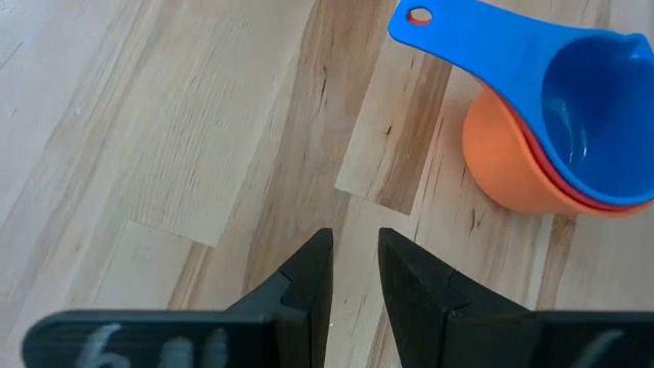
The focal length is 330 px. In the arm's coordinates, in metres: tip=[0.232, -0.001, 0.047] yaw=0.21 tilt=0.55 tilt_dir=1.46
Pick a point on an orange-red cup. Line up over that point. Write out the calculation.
Orange-red cup: at (511, 175)
Spot straight below the gripper: (328, 244)
Offset right in the picture ≈ 0.079 m
Offset up in the picture ≈ 0.031 m
Picture right, in the arm's axes = (cos(yaw), sin(yaw)) = (cos(0.21), sin(0.21)) = (0.978, 0.208)
Picture up, in the arm's axes = (-sin(yaw), cos(yaw)) = (-0.208, 0.978)
Move = offset right × picture right + offset up × picture up = 0.079 × (0.978, 0.208) + 0.031 × (-0.208, 0.978) = (0.071, 0.047) m
Target = tip + move = (0.232, -0.001) + (0.071, 0.047) = (0.303, 0.046) m
Length of the move = √(0.071² + 0.047²) = 0.085 m
Already lined up (within 0.02 m)? 0.085 ≥ 0.02, so no
